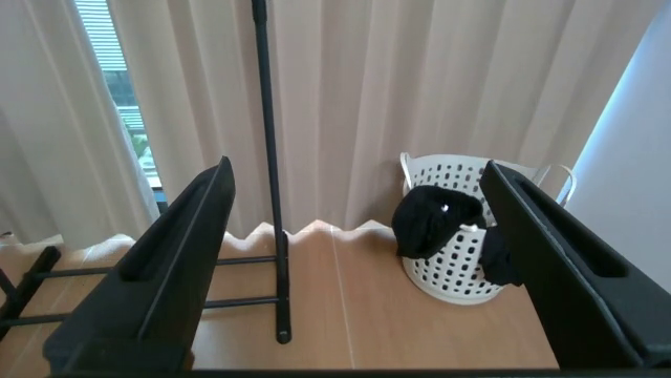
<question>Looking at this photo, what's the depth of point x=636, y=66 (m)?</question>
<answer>0.949 metres.</answer>
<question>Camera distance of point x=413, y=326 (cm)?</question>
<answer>95.9 centimetres.</answer>
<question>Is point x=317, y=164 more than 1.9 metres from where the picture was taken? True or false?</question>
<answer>False.</answer>
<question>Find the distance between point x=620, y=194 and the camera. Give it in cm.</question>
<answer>101.0 centimetres.</answer>
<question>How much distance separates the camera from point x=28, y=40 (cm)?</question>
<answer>80.2 centimetres.</answer>
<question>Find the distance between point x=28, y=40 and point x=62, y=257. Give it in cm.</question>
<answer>68.2 centimetres.</answer>
